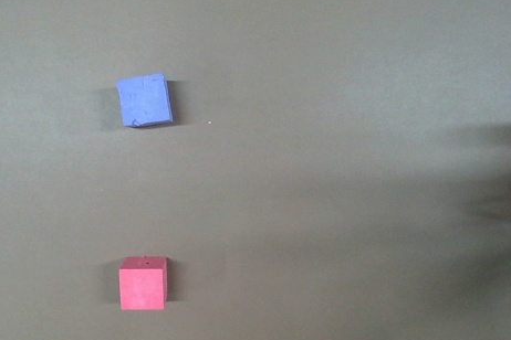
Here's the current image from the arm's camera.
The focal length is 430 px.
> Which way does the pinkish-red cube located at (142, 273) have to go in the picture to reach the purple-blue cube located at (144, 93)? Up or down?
Up.
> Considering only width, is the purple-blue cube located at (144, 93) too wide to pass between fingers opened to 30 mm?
Yes.
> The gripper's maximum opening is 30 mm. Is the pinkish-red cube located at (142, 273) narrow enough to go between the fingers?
No.
